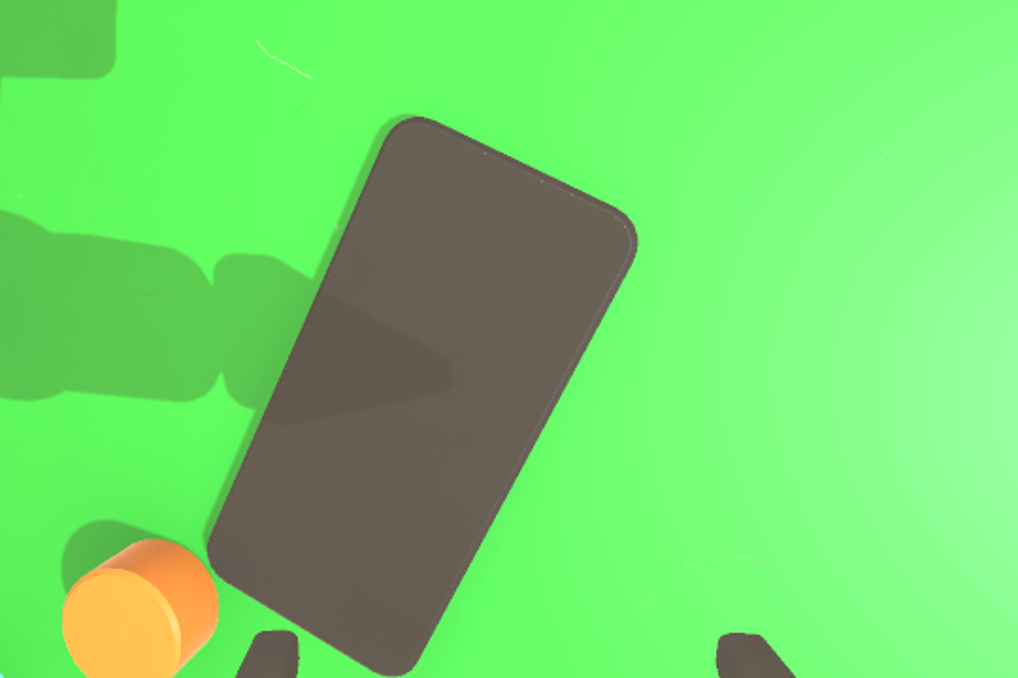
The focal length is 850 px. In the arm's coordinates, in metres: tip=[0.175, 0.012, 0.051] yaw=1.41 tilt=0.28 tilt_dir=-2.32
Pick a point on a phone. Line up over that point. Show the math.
Phone: pixel (417, 390)
Where the gripper would land: (568, 445)
Gap right in the picture ≈ -0.041 m
Gap up in the picture ≈ 0.015 m
Picture right, in the arm's axes = (cos(yaw), sin(yaw)) = (cos(1.41), sin(1.41)) = (0.160, 0.987)
Picture up, in the arm's axes = (-sin(yaw), cos(yaw)) = (-0.987, 0.160)
Move = gap right * picture right + gap up * picture up = -0.041 * (0.160, 0.987) + 0.015 * (-0.987, 0.160) = (-0.021, -0.038) m
Target = tip + move = (0.175, 0.012) + (-0.021, -0.038) = (0.154, -0.026) m
Distance to move = sqrt((-0.021)^2 + (-0.038)^2) = 0.043 m
Lined up to begin with (within 0.02 m)? 0.043 >= 0.02, so no
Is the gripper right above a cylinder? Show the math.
Cylinder: pixel (140, 613)
Where the gripper would land: (568, 445)
Gap right in the picture ≈ -0.119 m
Gap up in the picture ≈ -0.051 m
Picture right, in the arm's axes = (cos(yaw), sin(yaw)) = (cos(1.41), sin(1.41)) = (0.160, 0.987)
Picture up, in the arm's axes = (-sin(yaw), cos(yaw)) = (-0.987, 0.160)
Move = gap right * picture right + gap up * picture up = -0.119 * (0.160, 0.987) + (-0.051) * (-0.987, 0.160) = (0.031, -0.126) m
Target = tip + move = (0.175, 0.012) + (0.031, -0.126) = (0.206, -0.114) m
Distance to move = sqrt(0.031^2 + (-0.126)^2) = 0.130 m
Lined up (within 0.02 m)? 0.130 >= 0.02, so no
